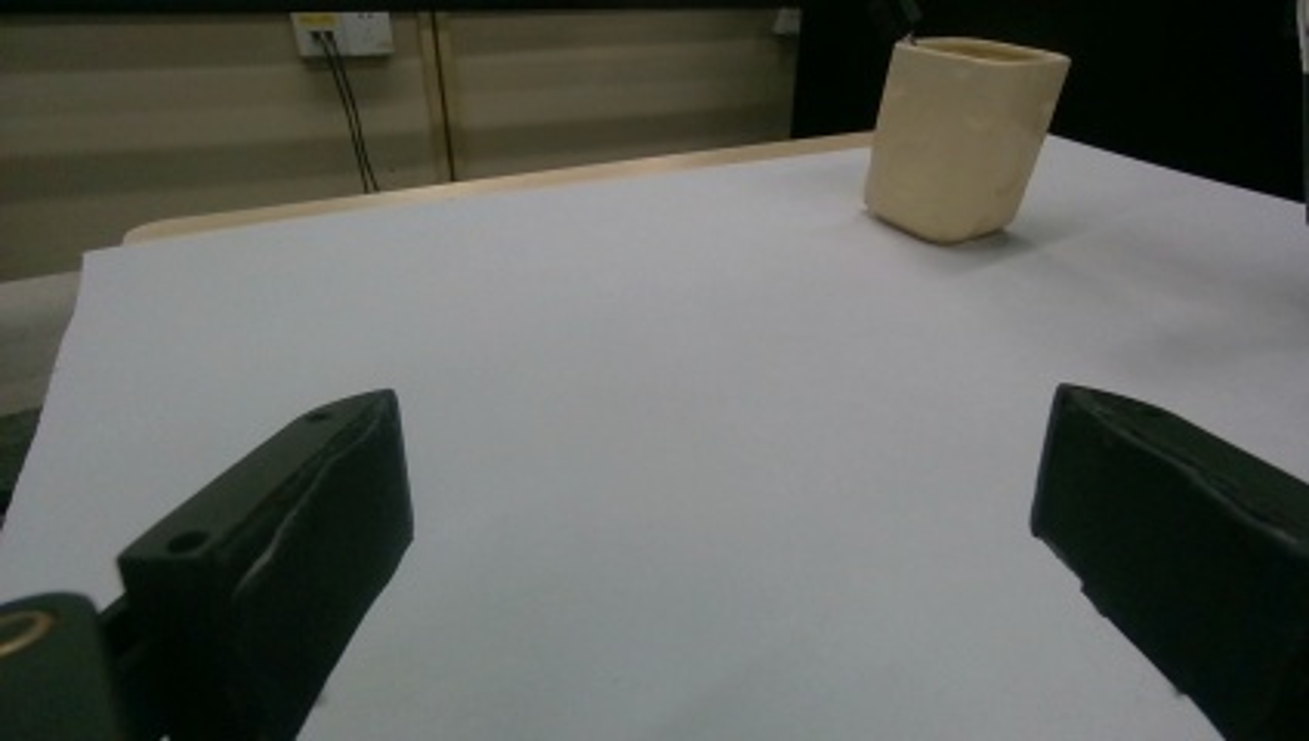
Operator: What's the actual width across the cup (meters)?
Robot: 0.098 meters
